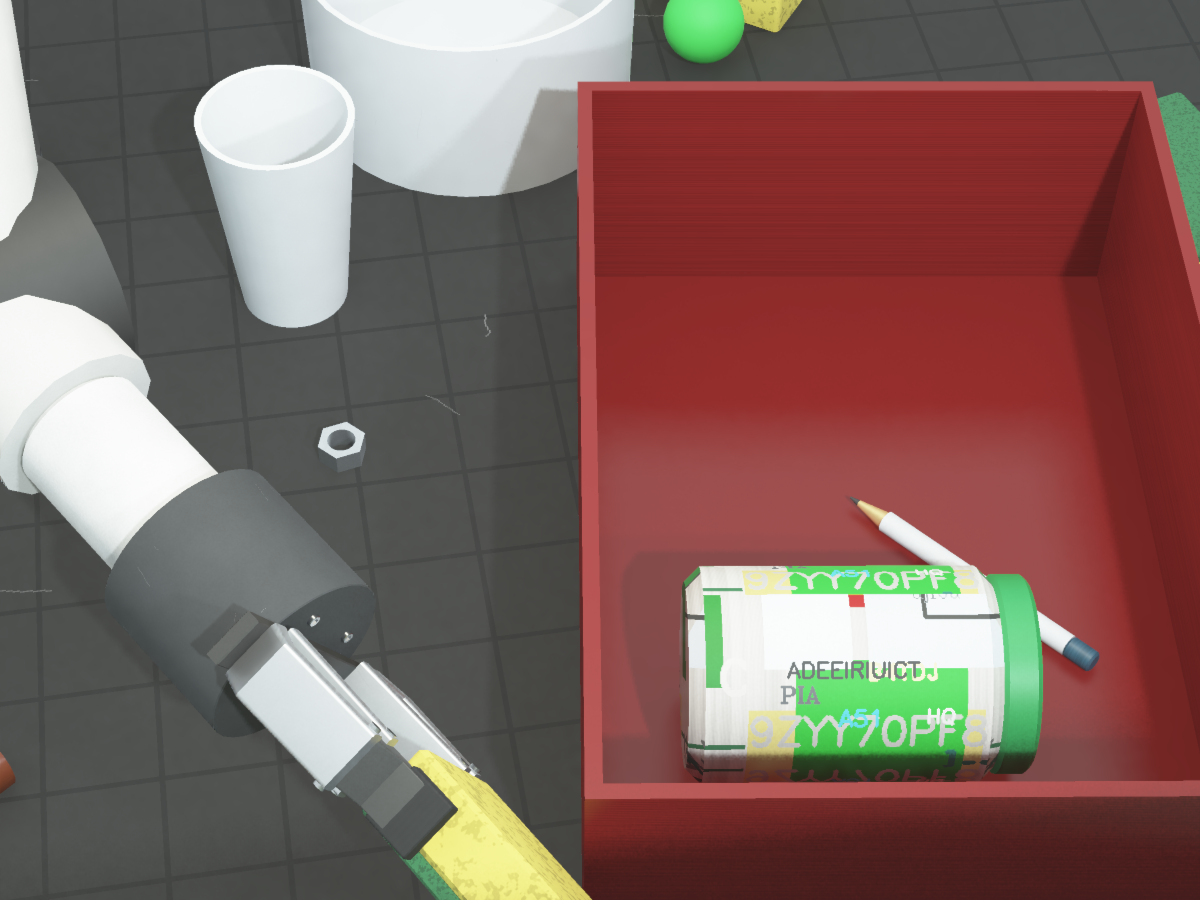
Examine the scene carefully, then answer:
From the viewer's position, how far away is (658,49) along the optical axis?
1263mm

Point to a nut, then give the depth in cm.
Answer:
(339, 438), 107.1 cm

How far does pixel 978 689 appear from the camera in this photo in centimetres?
89.4

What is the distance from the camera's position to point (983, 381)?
1.101 m

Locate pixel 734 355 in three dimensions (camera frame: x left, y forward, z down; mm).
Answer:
(-63, 1110, -45)

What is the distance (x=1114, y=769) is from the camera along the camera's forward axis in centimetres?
95.9

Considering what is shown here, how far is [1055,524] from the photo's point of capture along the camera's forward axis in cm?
104.4

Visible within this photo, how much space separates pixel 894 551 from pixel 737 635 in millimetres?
159

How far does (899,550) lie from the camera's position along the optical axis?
1034 millimetres

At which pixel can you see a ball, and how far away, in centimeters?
(703, 28), 122.4 centimeters

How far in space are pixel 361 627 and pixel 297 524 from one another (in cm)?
4.8

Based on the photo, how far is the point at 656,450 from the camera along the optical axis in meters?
1.070

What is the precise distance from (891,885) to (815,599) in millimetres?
115

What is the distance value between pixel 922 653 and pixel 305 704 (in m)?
0.250

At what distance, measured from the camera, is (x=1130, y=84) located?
1063 mm

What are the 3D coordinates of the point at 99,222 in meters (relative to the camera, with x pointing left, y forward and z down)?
(0.249, 1.169, -0.113)

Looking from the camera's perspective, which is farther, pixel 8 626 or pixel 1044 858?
pixel 8 626

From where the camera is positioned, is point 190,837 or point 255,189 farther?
point 255,189

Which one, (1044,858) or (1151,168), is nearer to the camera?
(1044,858)
